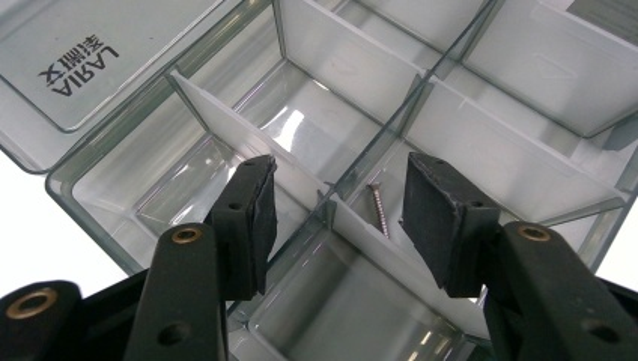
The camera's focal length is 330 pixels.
**Question:** How far back from the lens is the screw at [379, 209]? Round it.
**Answer:** 13 cm.

**Question:** Tell me whether the surface at [316, 107] is closer to the camera than the surface at [185, 75]. (yes/no)
**Answer:** No.

**Question:** Can you tell how far the surface at [622, 119] is from the camera? Round it.
**Answer:** 12 cm.

**Question:** Are the camera and the surface at [471, 74] separated by more than 20 cm? (yes/no)
**Answer:** No.

**Question:** Say the depth of the surface at [495, 161]. Round it.
**Answer:** 11 cm.

**Question:** Where along the depth axis is the surface at [297, 256], counting from the camera? Round it.
**Answer:** 12 cm.

**Question:** how far apart the surface at [316, 107] and the screw at [379, 209]
Round it.
**Answer:** 5 cm.

**Question:** Find the distance between the surface at [504, 53] and the camera. Round it.
**Answer:** 13 cm.

